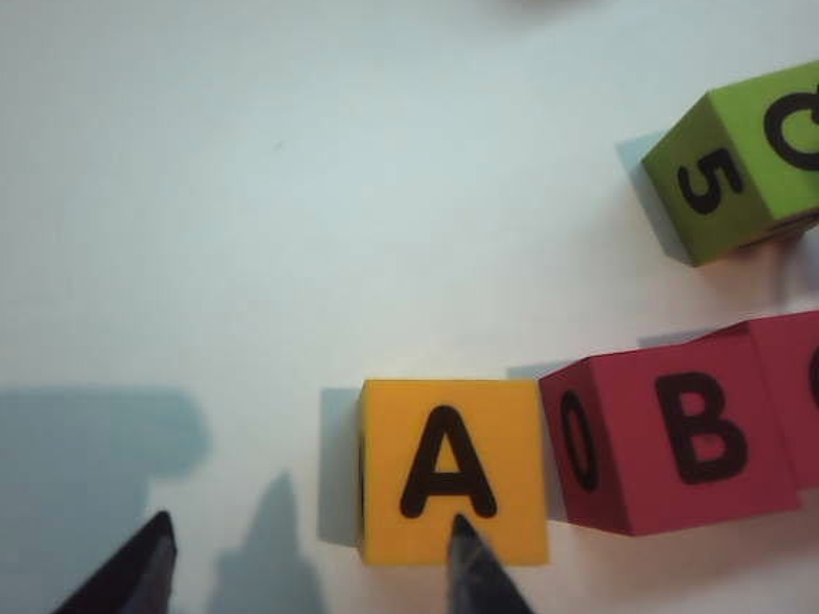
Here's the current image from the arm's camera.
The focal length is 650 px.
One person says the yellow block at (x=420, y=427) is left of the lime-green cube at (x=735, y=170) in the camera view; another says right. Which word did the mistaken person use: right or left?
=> right
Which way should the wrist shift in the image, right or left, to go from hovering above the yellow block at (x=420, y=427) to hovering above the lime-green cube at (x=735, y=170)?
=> right
